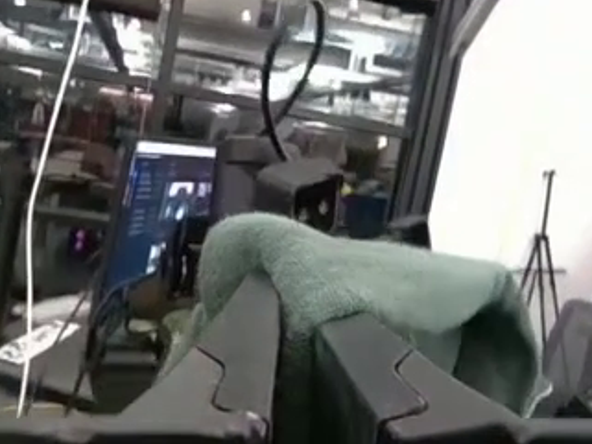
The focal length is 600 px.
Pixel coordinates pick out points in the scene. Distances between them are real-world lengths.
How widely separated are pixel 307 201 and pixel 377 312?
35.4 centimetres

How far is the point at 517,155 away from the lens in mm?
2793

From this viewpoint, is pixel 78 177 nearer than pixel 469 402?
No

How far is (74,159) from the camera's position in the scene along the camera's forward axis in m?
2.765

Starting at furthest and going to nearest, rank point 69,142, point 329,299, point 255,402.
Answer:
point 69,142 → point 329,299 → point 255,402

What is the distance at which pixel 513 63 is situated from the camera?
8.958 ft

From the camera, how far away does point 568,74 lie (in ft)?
9.023

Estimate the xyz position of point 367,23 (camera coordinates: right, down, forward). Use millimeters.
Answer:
(304, -862, 2594)

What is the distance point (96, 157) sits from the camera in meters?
2.781

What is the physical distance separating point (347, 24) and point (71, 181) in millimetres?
1473

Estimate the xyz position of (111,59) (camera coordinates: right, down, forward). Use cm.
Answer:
(-87.2, -76.6, 271.0)

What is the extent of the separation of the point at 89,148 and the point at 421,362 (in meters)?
2.905

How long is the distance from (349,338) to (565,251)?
3.036m

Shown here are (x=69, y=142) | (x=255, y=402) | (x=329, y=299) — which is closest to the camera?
(x=255, y=402)

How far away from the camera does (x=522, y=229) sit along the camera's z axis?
2.842 m

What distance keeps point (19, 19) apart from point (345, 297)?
10.006 feet

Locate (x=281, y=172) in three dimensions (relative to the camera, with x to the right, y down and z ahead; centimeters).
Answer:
(-1.3, -3.8, 46.0)

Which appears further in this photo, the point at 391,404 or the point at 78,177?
the point at 78,177

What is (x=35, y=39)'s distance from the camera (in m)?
2.693

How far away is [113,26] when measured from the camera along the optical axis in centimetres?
267.7

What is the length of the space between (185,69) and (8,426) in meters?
2.788

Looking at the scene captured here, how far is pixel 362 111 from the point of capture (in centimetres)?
263.5
